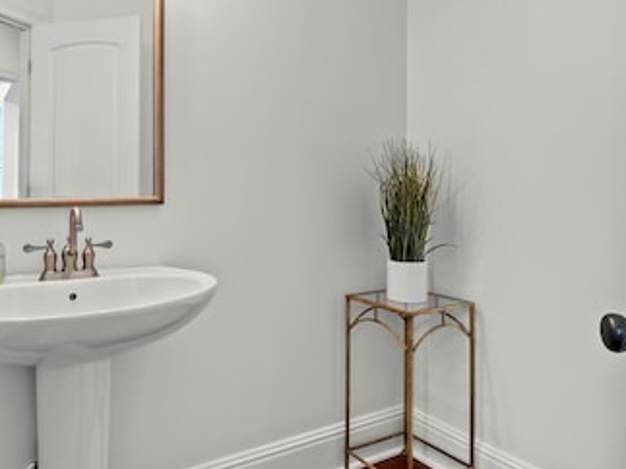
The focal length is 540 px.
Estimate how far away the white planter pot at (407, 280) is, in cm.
182.7
